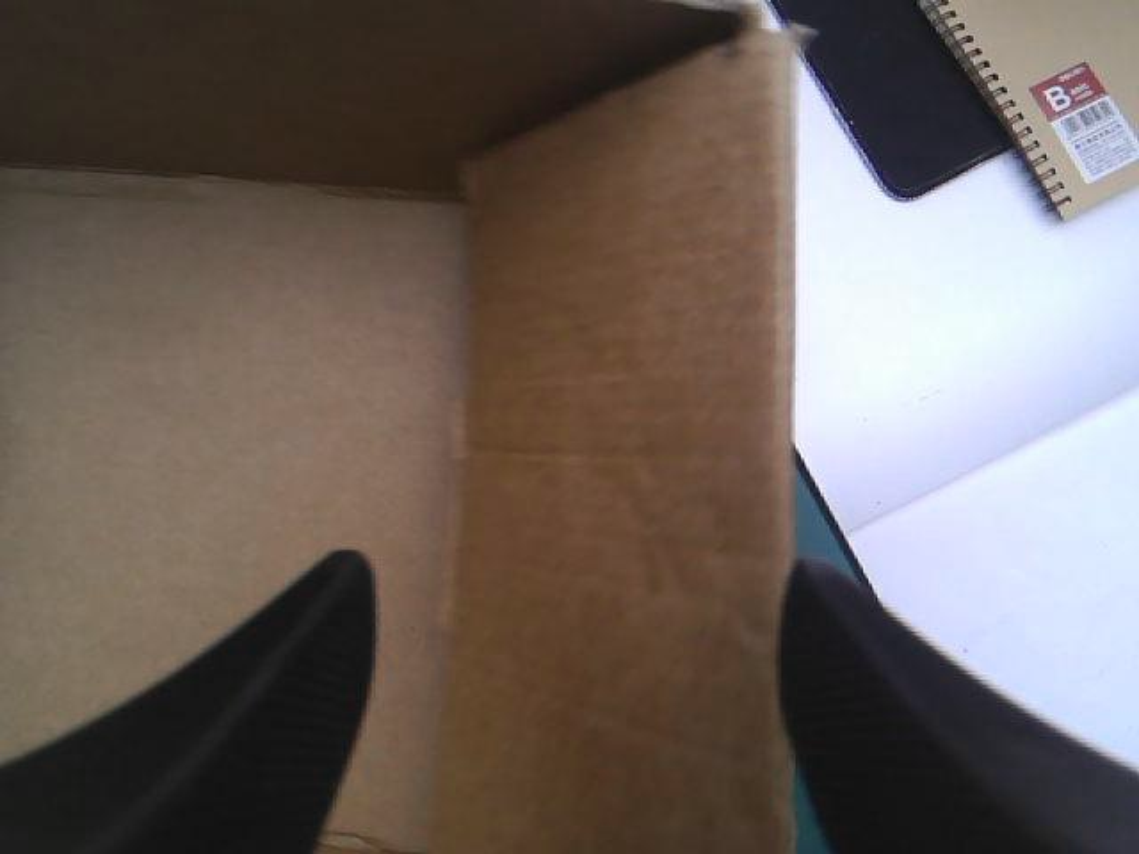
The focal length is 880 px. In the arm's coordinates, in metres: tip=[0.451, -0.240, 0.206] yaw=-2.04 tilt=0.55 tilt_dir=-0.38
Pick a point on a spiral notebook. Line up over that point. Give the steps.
Spiral notebook: at (1050, 88)
Spot straight below the gripper: (599, 571)
Gap right in the picture ~ 0.188 m
Gap up in the picture ~ 0.204 m
Picture right, in the arm's axes = (cos(yaw), sin(yaw)) = (cos(-2.04), sin(-2.04)) = (-0.452, -0.892)
Picture up, in the arm's axes = (-sin(yaw), cos(yaw)) = (0.892, -0.452)
Move = gap right * picture right + gap up * picture up = 0.188 * (-0.452, -0.892) + 0.204 * (0.892, -0.452) = (0.097, -0.260) m
New position = tip + move = (0.451, -0.240) + (0.097, -0.260) = (0.548, -0.500) m
Distance to move = sqrt(0.097**2 + (-0.260)**2) = 0.278 m
Lined up before the move (within 0.02 m)? 0.278 >= 0.02, so no
